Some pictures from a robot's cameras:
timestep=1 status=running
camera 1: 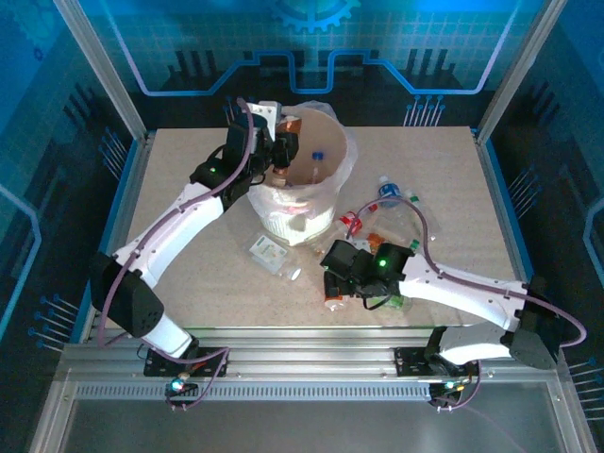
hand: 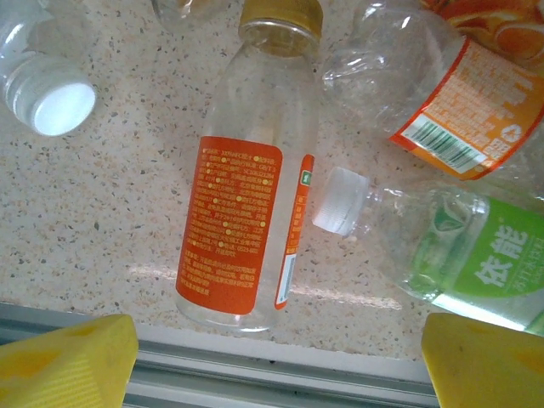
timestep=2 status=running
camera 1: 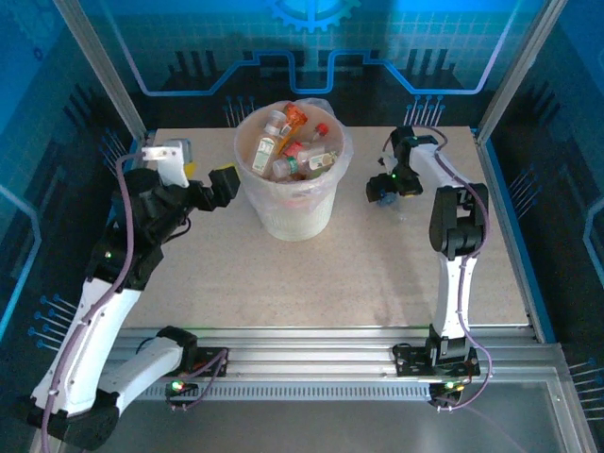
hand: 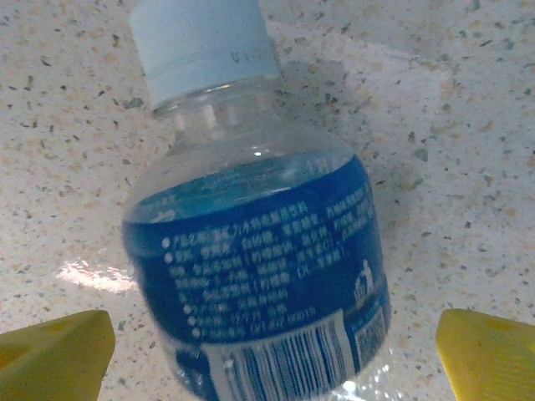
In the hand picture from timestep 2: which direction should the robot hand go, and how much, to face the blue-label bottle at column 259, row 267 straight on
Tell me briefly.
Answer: About 3 mm left and 36 mm up.
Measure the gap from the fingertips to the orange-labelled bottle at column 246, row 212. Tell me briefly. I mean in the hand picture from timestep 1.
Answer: Something like 61 mm.
